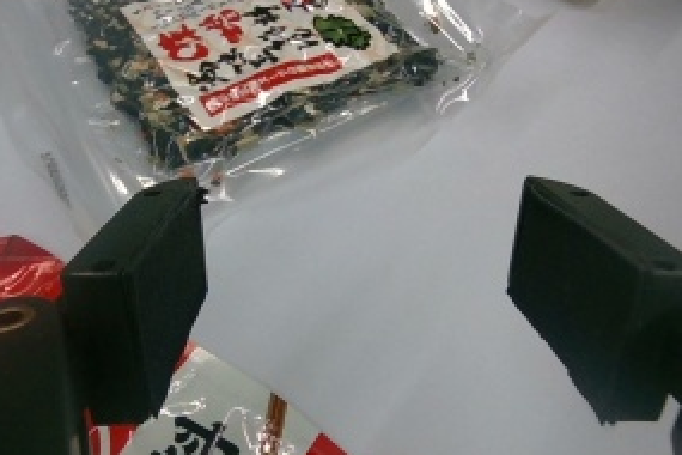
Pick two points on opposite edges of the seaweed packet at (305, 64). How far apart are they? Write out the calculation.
Real size ≈ 28.1 cm
Endpoints: (0, 109), (528, 32)
Apparent size = √((528 − 0)² + (109 − 32)²) = 534 px
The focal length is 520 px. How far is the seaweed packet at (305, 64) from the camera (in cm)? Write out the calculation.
Depth = focal length × real size / apparent size = 520 × 28.1 / 534 = 27.4 cm
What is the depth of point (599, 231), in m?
0.084
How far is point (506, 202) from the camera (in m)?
0.265
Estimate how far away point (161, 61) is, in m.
0.262
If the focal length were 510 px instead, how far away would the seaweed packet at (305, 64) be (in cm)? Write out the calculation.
Depth = focal length × real size / apparent size = 510 × 28.1 / 534 = 26.8 cm
